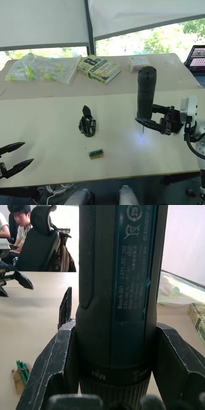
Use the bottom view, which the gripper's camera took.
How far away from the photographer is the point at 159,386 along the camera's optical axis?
7.5 centimetres

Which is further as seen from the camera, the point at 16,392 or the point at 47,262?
the point at 47,262

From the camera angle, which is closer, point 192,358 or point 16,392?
point 192,358

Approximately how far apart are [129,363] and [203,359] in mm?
27

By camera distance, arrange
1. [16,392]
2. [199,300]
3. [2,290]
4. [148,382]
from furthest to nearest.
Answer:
[199,300], [2,290], [16,392], [148,382]

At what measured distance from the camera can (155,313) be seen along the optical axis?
71mm

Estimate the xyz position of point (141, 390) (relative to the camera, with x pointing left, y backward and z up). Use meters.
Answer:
(-0.018, -0.078, -0.039)

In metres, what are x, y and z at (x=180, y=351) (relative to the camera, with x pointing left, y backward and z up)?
(-0.029, -0.062, -0.016)

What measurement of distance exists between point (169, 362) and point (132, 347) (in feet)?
0.050

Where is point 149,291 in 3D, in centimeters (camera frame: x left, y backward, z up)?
(-1.8, -6.4, 0.6)

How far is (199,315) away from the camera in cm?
43.8

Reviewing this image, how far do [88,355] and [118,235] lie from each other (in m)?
0.050

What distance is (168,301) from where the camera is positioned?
507 millimetres

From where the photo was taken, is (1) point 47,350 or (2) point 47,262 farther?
(2) point 47,262

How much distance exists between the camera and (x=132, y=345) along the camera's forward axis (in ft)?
0.224

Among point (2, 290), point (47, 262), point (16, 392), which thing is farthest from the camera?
point (47, 262)

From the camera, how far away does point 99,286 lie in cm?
6.2

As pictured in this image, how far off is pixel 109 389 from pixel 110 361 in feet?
0.048

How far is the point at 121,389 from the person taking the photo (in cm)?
7.4

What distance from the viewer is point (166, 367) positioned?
6.8 centimetres

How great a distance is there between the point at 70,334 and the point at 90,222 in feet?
0.147

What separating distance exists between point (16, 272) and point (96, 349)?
454mm

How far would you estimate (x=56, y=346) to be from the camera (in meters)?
0.066
